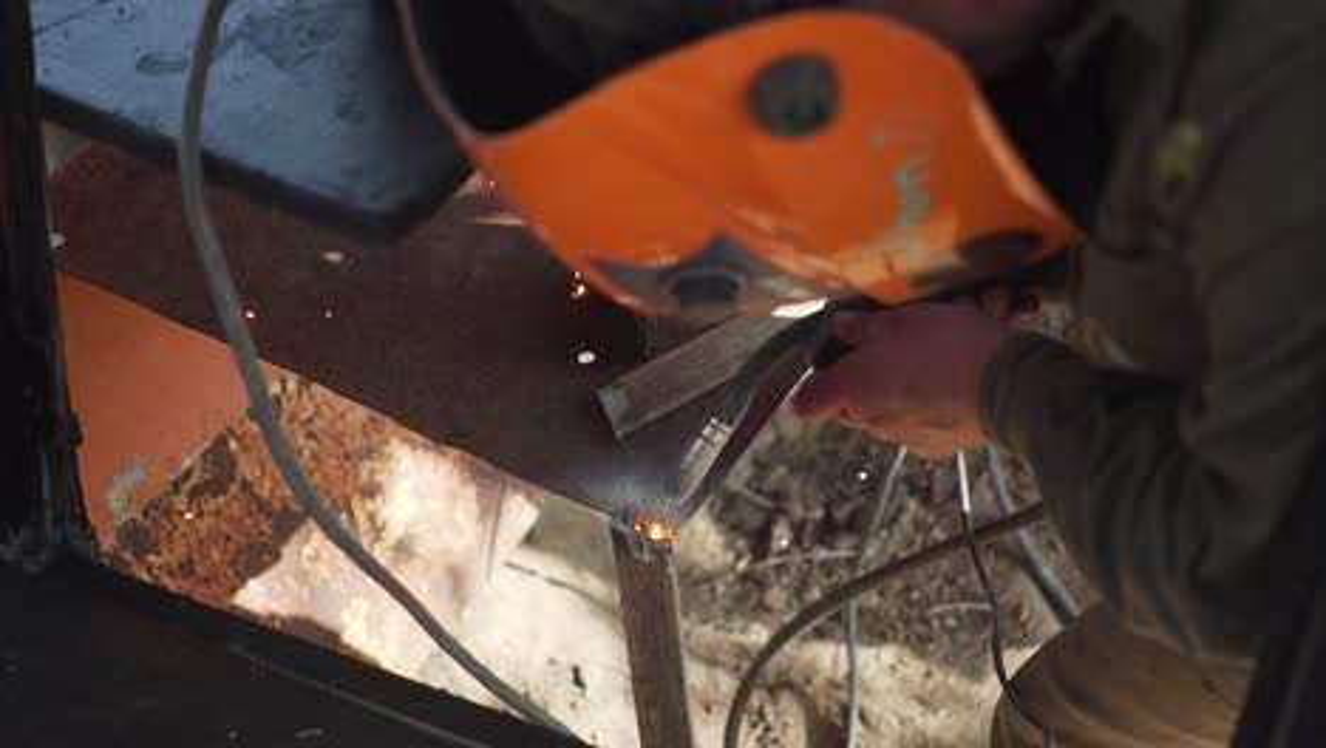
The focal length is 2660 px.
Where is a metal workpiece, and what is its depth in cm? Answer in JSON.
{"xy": [415, 330], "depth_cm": 134.9}
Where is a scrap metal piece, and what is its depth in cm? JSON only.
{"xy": [684, 372], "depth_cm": 130.6}
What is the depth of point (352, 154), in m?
1.199
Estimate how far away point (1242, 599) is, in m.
1.017
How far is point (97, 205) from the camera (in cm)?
140.8
